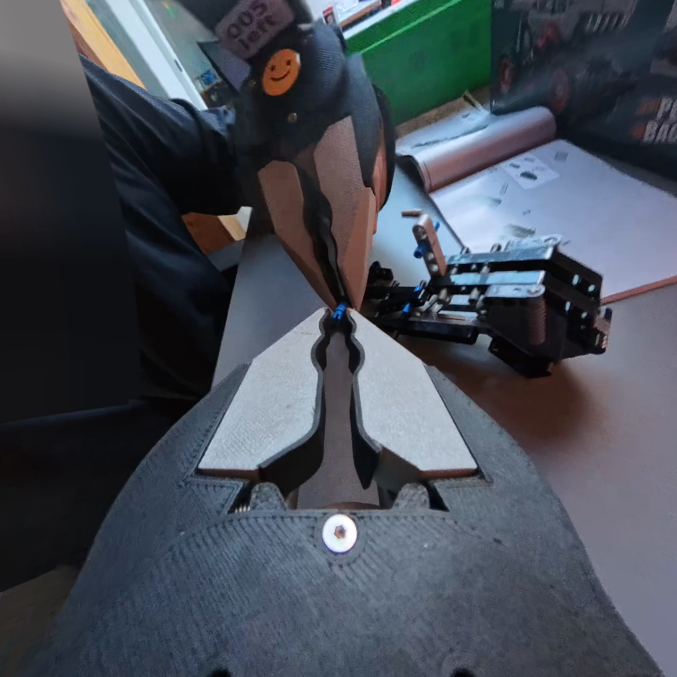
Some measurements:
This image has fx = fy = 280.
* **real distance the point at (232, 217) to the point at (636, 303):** 1358 millimetres
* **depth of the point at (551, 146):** 270 millimetres
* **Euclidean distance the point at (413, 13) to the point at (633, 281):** 618 millimetres
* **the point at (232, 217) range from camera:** 1248 millimetres
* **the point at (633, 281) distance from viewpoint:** 171 millimetres
